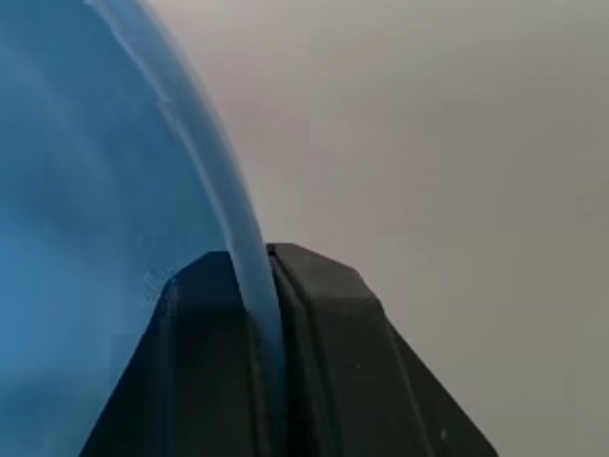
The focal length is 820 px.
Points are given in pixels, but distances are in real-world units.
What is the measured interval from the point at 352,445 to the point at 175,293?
0.071 feet

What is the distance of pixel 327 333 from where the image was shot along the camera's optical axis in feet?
0.24

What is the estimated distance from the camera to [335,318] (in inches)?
2.91

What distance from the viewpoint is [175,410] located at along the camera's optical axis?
0.214 feet

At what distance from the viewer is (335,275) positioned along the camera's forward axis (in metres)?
0.08

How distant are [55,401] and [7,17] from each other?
0.06 meters

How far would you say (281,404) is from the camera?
0.252ft

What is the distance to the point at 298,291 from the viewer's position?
78mm

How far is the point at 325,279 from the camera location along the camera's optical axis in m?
0.08

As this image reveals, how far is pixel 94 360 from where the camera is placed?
0.395 feet

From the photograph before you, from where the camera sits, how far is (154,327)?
0.07 m

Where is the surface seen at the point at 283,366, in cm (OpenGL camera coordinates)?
(-0.2, -1.3, -7.7)

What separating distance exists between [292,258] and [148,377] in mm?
21

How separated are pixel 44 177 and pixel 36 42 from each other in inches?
0.77

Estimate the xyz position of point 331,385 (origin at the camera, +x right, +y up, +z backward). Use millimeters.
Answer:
(2, -13, -69)

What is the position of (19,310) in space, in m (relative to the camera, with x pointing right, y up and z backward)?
(-0.043, -0.013, -0.120)
